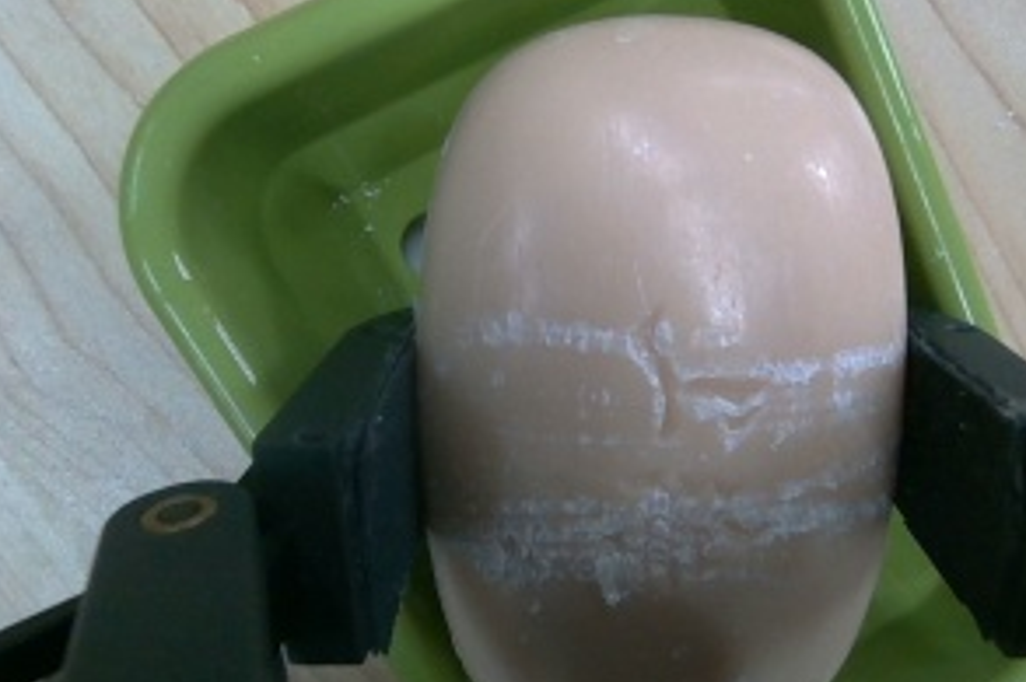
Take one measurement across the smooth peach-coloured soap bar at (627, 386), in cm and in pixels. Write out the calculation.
True span ≈ 5.1 cm
Endpoints: (421, 386), (898, 386)
Apparent span = 898 - 421 = 477 px
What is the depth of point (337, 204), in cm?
11.6
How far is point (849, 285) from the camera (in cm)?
7.6
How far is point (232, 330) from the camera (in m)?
0.088
